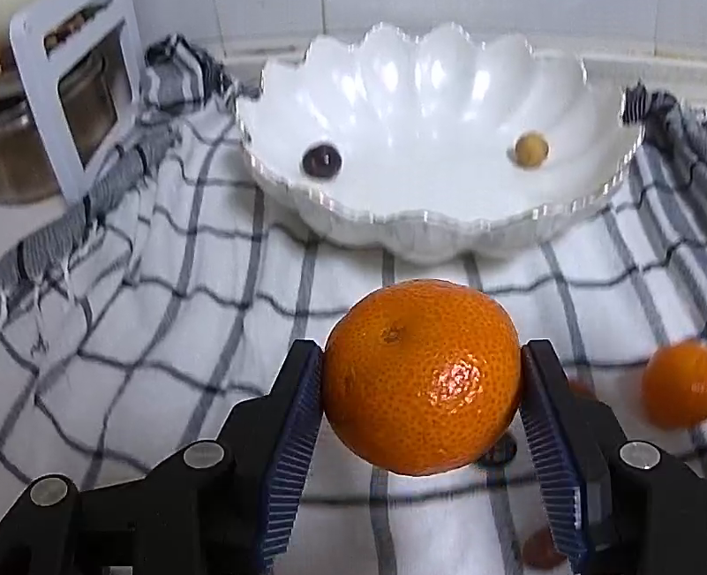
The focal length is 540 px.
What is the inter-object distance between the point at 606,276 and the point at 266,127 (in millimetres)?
255

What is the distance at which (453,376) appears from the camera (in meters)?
0.104

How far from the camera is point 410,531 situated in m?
0.223

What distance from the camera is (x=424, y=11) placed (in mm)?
455

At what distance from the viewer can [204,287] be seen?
333 millimetres

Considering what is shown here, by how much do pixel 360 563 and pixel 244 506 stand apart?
6.62 inches

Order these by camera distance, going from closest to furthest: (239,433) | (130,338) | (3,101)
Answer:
(239,433)
(130,338)
(3,101)

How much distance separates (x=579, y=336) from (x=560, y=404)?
215 millimetres

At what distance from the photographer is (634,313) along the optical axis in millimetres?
292

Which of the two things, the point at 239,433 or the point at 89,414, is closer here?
the point at 239,433

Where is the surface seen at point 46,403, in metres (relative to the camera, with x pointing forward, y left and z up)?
(0.264, 0.172, -0.069)

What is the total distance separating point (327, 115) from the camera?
0.426 meters

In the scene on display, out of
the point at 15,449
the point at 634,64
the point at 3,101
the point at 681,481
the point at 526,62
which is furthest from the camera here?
the point at 634,64

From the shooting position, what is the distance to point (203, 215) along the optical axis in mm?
389

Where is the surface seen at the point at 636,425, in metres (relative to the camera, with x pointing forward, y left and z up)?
(0.243, -0.140, -0.074)

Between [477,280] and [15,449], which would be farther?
[477,280]

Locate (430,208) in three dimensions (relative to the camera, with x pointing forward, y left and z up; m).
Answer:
(0.370, -0.053, 0.055)

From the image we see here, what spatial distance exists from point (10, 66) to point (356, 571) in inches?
15.59

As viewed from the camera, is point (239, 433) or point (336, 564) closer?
point (239, 433)

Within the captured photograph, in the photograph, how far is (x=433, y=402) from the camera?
102 millimetres

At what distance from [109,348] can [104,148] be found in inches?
7.84

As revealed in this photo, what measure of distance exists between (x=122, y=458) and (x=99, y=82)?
33.4 cm

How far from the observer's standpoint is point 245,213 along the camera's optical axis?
1.262 ft
